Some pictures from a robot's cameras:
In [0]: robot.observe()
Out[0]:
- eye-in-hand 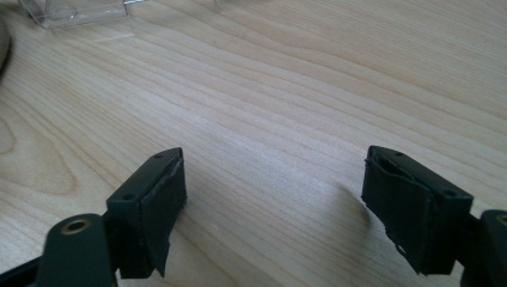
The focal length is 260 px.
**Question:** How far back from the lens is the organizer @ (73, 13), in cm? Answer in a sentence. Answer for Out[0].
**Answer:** Measured from the camera, the organizer @ (73, 13) is 16 centimeters away.

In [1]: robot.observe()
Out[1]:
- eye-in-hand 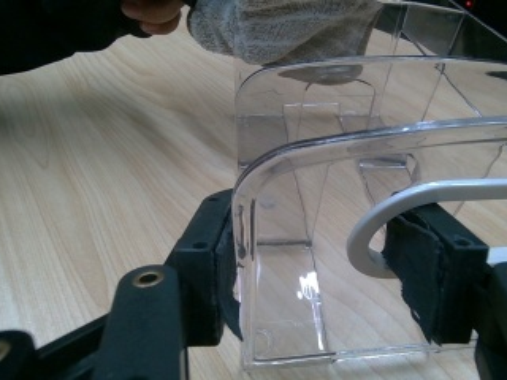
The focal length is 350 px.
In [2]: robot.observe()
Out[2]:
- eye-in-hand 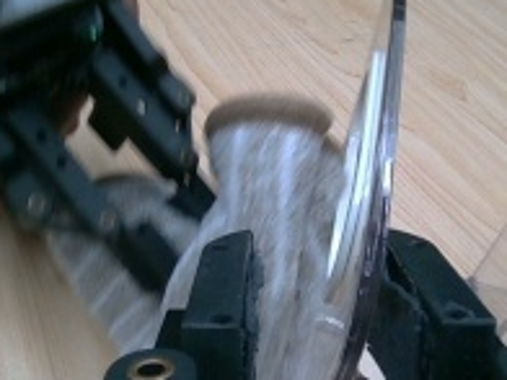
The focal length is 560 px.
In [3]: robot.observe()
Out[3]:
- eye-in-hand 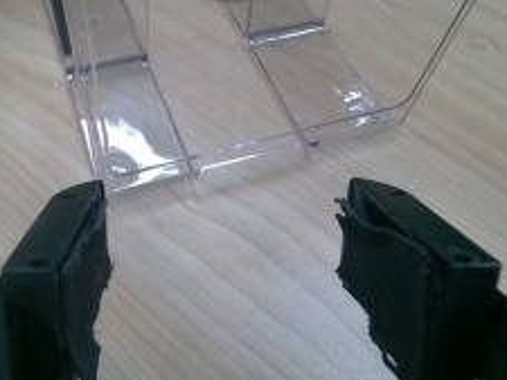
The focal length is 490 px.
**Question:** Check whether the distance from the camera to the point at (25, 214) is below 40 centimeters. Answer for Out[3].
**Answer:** yep

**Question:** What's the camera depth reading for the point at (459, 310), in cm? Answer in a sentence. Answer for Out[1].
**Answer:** The range from the camera to the point at (459, 310) is 7 centimeters.

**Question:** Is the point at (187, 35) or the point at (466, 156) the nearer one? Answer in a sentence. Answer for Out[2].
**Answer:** Of the point at (187, 35) and the point at (466, 156), the camera is closer to the point at (466, 156).

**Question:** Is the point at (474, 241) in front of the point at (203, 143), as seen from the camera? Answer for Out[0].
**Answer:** yep

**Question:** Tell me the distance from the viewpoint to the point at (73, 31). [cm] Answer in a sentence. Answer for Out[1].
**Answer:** The depth of the point at (73, 31) is 25 centimeters.

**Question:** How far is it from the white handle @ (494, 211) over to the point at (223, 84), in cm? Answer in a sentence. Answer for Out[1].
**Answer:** Measured point to point, the white handle @ (494, 211) and the point at (223, 84) are 29 centimeters apart.

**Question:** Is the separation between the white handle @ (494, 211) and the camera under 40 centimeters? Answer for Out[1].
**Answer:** yep

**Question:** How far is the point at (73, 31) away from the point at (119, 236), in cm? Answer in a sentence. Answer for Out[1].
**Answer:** The point at (73, 31) and the point at (119, 236) sit about 15 centimeters from each other.

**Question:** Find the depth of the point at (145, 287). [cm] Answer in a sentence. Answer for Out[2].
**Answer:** As far as I can tell, the point at (145, 287) is 19 centimeters from the camera.

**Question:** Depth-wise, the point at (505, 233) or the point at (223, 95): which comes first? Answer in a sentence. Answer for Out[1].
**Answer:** Of the point at (505, 233) and the point at (223, 95), the one in front from the camera's view is the point at (505, 233).

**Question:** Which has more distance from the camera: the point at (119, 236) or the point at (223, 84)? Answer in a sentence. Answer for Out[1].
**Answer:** Ranking the point at (223, 84) and the point at (119, 236) by depth, the farther comes out as the point at (223, 84).

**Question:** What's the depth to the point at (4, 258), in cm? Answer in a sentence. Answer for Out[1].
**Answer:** The point at (4, 258) appears at a camera distance of 23 centimeters.

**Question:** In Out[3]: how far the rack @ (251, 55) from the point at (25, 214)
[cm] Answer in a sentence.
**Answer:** The estimated distance from the point at (25, 214) to the rack @ (251, 55) is 14 centimeters.

